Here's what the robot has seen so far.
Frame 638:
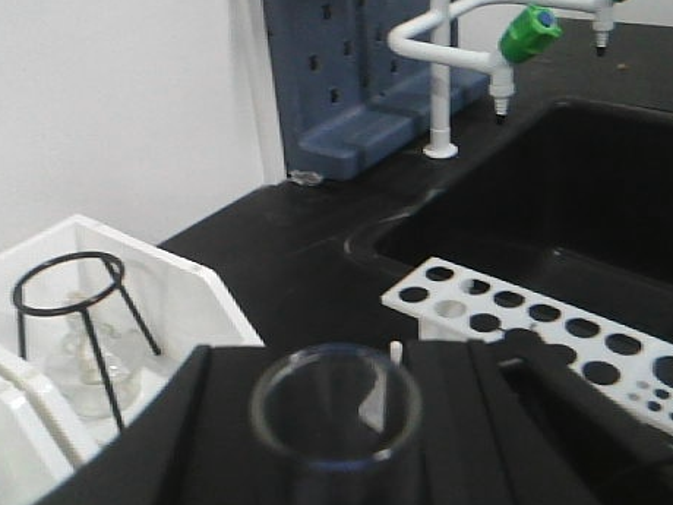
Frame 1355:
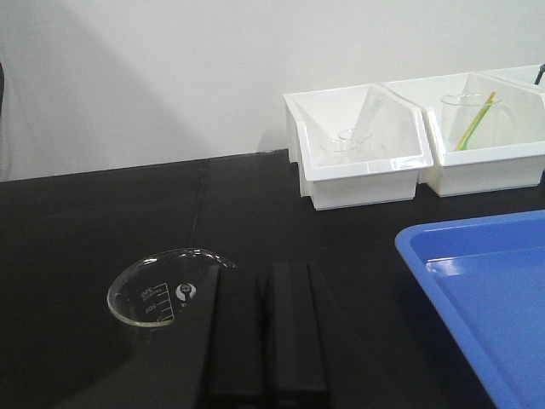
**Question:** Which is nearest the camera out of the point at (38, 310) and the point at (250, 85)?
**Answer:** The closer one is the point at (38, 310).

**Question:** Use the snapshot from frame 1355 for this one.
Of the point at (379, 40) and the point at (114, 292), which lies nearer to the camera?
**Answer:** The point at (114, 292) is nearer.

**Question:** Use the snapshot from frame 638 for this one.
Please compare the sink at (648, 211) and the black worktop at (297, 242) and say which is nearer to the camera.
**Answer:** The black worktop, it seems.

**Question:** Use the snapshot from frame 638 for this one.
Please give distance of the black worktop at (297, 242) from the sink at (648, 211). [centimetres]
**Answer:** They're about 54.7 centimeters apart.

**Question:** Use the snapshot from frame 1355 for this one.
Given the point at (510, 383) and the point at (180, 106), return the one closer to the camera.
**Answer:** I'd say the point at (510, 383).

